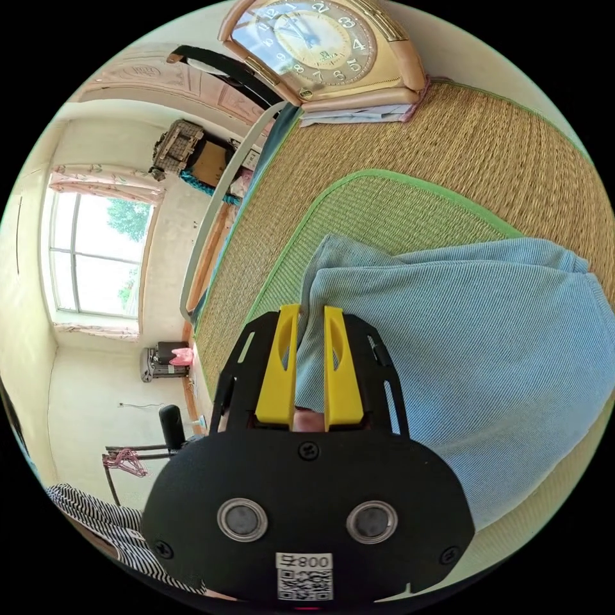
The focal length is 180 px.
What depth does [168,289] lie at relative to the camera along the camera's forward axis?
7.627ft

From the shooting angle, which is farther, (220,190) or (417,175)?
(220,190)

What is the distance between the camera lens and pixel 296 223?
288 mm

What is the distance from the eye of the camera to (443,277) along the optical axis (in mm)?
130

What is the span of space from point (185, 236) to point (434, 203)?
2.772 metres

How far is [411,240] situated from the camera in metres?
0.160

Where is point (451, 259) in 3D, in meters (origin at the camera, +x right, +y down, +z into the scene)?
(0.128, -0.047, 0.129)

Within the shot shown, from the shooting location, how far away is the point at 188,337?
3.002 metres

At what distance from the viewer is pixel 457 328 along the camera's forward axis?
0.121 meters

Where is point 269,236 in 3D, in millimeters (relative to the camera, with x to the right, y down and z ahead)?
(-84, -156, 345)

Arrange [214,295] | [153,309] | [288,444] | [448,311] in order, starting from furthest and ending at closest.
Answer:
[153,309]
[214,295]
[448,311]
[288,444]

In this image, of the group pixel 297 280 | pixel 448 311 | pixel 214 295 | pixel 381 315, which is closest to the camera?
pixel 448 311

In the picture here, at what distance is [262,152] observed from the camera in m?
0.410

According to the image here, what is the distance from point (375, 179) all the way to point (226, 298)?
1.434 ft

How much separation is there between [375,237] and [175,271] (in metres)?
2.983

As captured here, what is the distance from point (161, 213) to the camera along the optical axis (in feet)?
5.226

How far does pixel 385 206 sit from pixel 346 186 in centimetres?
8.0

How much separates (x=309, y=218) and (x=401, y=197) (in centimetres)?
14.8

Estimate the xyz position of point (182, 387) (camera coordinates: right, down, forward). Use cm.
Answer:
(-259.8, 153.3, 292.4)

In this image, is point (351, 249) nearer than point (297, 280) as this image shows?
Yes

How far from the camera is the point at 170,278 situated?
2.244 meters

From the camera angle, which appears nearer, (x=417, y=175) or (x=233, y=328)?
(x=417, y=175)

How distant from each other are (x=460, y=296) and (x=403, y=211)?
0.112m
